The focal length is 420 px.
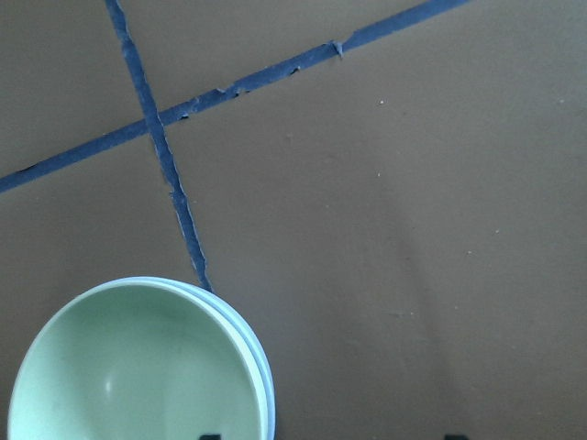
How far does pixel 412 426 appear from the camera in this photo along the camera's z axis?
0.827 feet

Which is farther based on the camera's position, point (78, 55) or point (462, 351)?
point (78, 55)

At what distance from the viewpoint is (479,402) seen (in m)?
0.247

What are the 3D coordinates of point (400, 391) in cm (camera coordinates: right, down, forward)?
(6.3, 10.4, 25.3)

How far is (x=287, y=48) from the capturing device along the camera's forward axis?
26.5cm

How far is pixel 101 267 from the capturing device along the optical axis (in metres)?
0.282

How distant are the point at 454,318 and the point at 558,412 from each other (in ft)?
0.252

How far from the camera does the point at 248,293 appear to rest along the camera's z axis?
26.7 centimetres

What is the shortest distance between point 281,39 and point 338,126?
0.066 meters

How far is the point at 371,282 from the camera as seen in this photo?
0.257 m

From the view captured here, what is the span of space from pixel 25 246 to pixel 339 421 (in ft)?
0.784

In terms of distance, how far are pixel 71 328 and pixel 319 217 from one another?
15.8 cm

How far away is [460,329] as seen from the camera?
0.817 ft

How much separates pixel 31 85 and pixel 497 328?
0.339 m

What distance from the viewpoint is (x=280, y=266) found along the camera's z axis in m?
0.265

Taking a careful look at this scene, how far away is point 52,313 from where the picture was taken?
28.7 cm

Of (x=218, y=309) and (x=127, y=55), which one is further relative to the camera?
(x=127, y=55)

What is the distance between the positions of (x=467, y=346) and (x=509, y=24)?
190 mm

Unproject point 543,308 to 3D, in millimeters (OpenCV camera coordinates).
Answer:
(142, 52, 242)

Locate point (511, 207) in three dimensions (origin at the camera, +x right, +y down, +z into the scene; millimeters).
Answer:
(126, -6, 246)

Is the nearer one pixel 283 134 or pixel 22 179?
pixel 283 134
